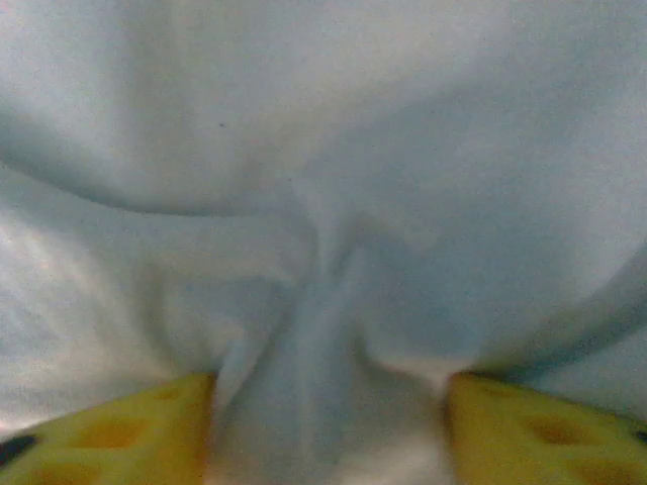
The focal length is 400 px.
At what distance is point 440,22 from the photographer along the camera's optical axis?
0.237ft

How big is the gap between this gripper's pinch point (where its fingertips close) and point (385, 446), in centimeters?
1.7

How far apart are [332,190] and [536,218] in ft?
0.132

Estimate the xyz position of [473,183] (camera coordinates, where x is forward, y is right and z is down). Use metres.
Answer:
(0.078, 0.029, -0.012)

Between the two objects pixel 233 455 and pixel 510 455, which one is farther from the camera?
pixel 233 455

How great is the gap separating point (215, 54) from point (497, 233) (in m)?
0.067

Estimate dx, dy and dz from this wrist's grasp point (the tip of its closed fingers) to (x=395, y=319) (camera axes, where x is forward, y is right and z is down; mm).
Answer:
(-13, 13, -20)

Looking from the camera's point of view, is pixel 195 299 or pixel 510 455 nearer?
pixel 510 455

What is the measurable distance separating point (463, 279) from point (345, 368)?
3.1cm

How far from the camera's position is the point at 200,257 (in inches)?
3.27

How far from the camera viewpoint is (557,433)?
0.070 meters

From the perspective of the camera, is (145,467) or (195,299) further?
(195,299)

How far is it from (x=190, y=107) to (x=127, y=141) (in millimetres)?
16

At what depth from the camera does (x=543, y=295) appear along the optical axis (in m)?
0.075

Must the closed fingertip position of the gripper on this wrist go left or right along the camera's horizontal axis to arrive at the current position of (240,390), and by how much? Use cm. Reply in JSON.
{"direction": "left", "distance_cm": 2.1}

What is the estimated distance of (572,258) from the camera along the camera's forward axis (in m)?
0.075

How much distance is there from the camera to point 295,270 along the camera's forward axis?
82 millimetres

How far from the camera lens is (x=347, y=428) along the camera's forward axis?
8.6cm

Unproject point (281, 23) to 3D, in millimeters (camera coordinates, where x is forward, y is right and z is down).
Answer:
(75, -8, -43)

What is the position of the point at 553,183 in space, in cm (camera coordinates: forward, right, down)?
(7.5, 4.4, -1.2)

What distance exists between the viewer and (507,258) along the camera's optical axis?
7.8 cm

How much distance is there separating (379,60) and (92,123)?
0.062 meters

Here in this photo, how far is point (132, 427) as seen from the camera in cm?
7.0

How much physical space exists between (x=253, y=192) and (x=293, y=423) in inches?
2.06
